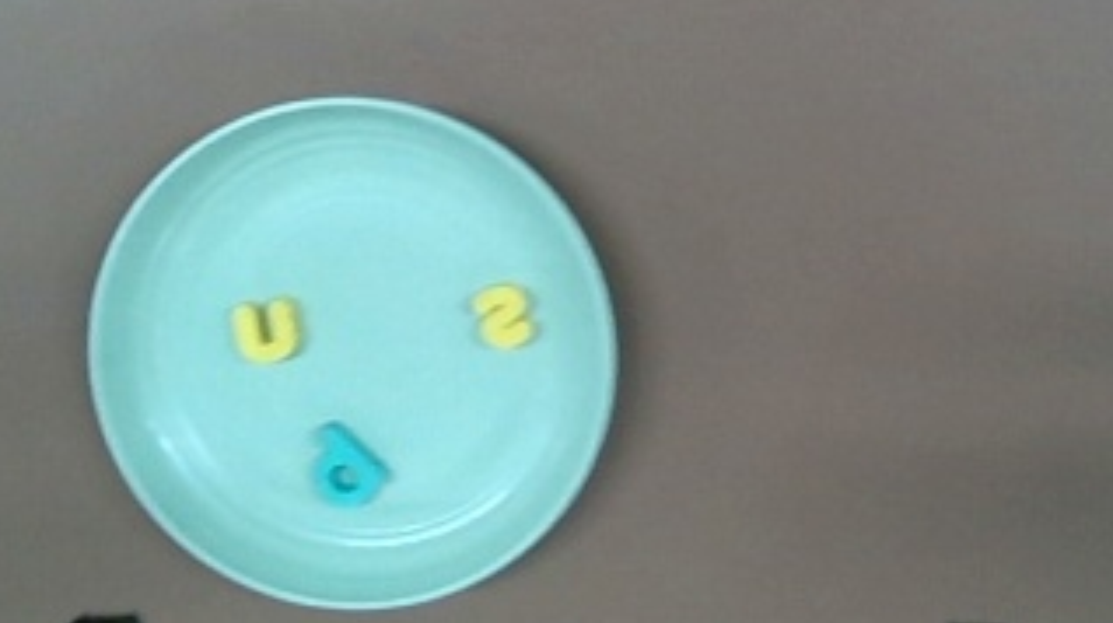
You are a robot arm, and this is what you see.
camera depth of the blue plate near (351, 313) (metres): 0.531
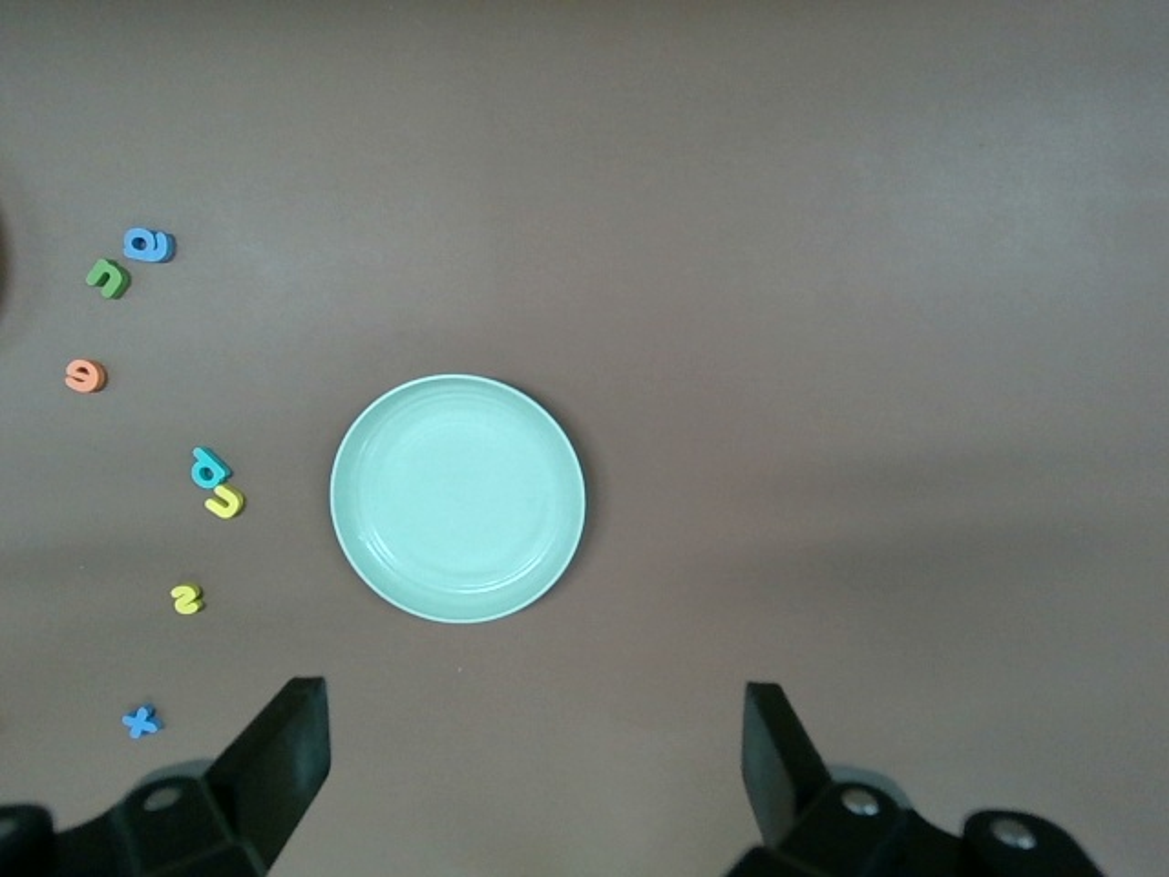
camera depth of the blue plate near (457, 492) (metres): 0.569
